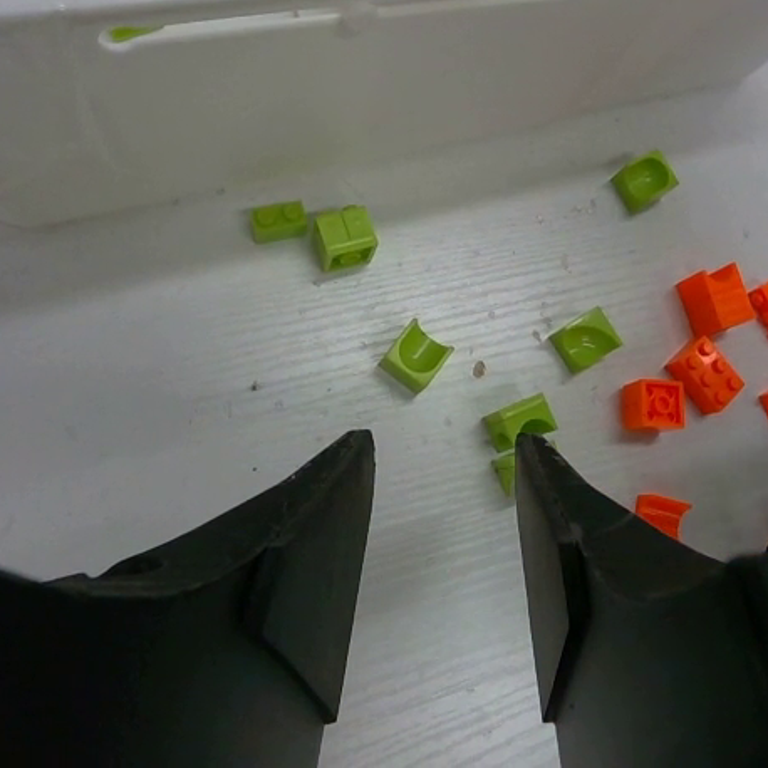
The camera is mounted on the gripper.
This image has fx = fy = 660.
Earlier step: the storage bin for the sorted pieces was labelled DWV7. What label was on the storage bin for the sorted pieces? The storage bin was labelled DWV7.
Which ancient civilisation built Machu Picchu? The Inca
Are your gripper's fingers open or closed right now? They are open, with a clear gap between them.
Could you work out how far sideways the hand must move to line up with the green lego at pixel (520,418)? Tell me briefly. 1.9 centimeters to the right, roughly.
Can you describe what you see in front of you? I see small green and orange toy bricks scattered on a pale surface with faint streaks, with the orange ones gathered on the right. A white wall or container side runs along the top, and my two dark gripper fingers reach in from the bottom.
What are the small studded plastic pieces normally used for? They are toy bricks, normally snapped together to build models.
